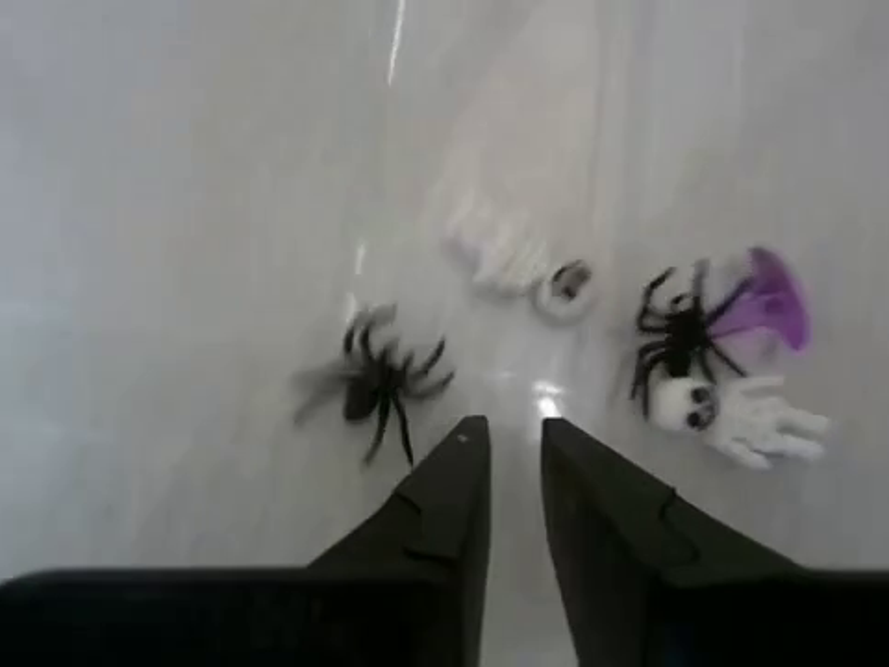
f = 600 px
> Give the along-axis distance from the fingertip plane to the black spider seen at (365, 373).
22 mm
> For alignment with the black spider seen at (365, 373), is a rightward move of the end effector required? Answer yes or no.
no
